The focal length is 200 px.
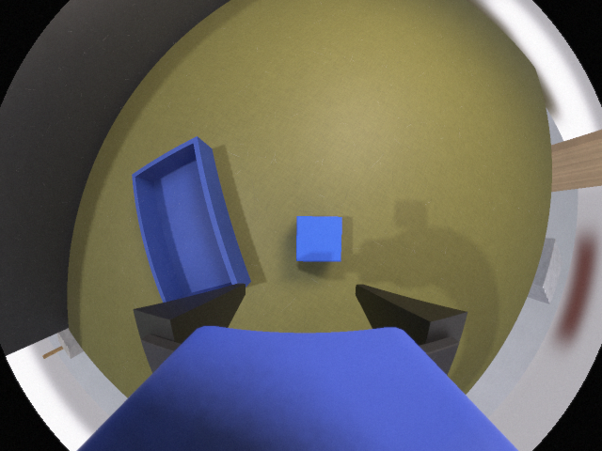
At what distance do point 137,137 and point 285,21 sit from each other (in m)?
0.34

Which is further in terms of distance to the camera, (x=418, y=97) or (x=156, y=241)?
(x=418, y=97)

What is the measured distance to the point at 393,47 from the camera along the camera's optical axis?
0.24 meters

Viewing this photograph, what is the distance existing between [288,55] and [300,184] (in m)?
0.22

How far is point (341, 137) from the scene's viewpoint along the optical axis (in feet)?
0.78

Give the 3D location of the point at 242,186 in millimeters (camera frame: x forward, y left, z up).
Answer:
(239, 73, 48)

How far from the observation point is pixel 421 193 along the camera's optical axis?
0.24 meters

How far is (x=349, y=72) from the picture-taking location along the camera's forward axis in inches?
9.33

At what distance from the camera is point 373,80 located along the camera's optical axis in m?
0.24

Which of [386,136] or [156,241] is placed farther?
[386,136]

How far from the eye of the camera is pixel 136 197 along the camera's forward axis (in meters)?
0.20

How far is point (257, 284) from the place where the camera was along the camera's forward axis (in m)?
0.24

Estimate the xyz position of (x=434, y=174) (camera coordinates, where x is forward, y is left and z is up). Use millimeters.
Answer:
(237, -190, 73)

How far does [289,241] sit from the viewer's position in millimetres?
239

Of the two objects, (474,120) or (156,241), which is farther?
(474,120)

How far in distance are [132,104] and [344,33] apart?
16.45 inches

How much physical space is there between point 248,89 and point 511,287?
1.992ft
